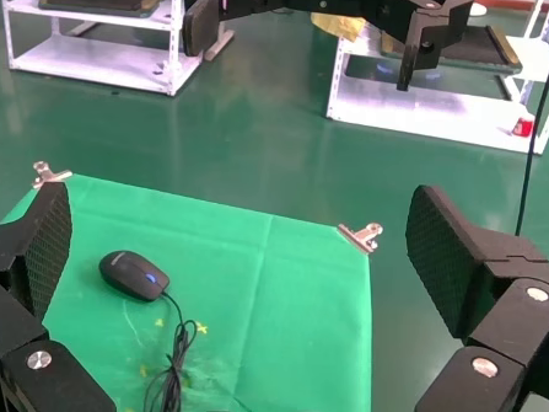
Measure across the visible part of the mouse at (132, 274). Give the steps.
Real size ≈ 5.0 cm
Edge pixels: (123, 291), (143, 257)
Size in the image = √((143 - 123)² + (291 - 257)²) = 39 px
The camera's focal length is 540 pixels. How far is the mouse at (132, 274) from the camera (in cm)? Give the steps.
Distance from the camera = focal length · real size / size in the image = 540 · 5.0 / 39 = 69.2 cm
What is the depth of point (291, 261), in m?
0.76
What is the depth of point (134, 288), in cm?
68.7
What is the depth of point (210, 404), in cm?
57.6
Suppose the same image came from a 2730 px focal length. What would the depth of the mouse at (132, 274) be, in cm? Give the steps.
Distance from the camera = focal length · real size / size in the image = 2730 · 5.0 / 39 = 350.0 cm
